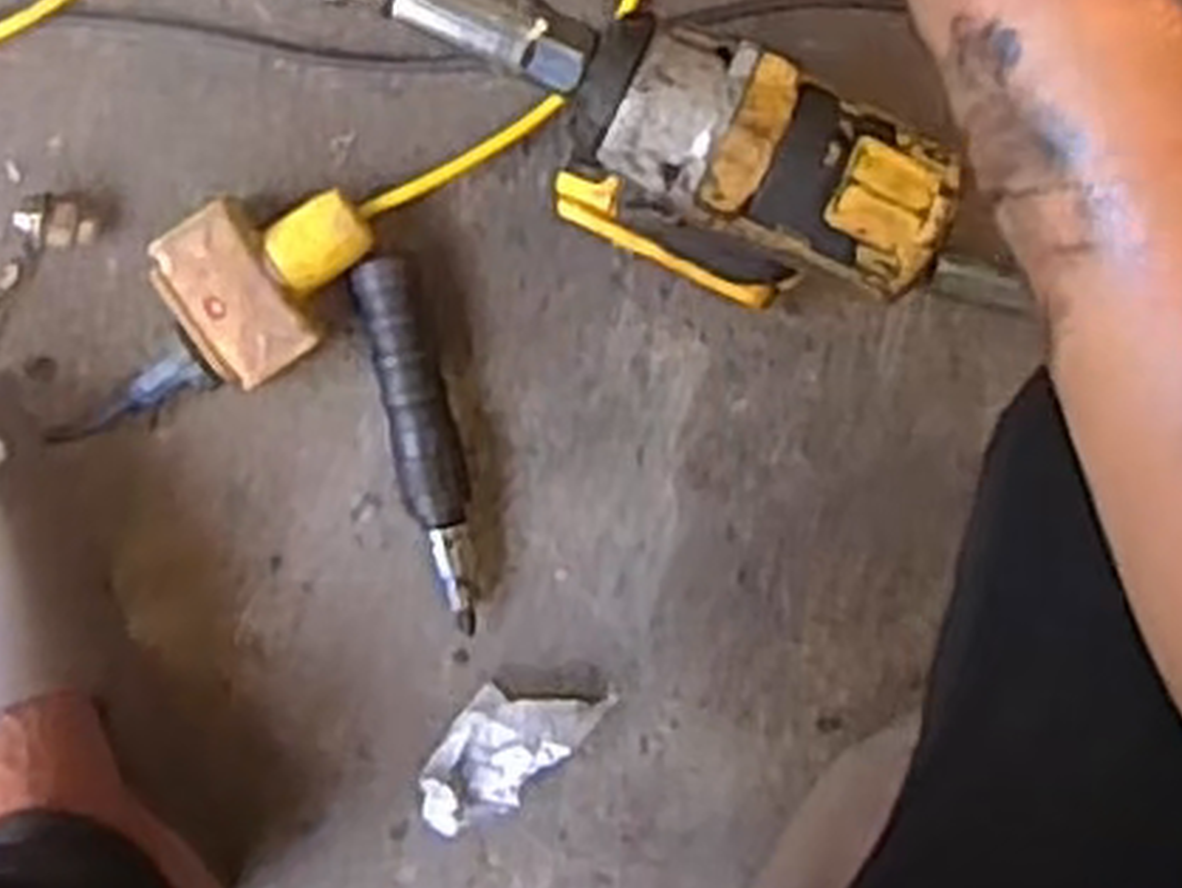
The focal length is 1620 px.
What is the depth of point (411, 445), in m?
0.724
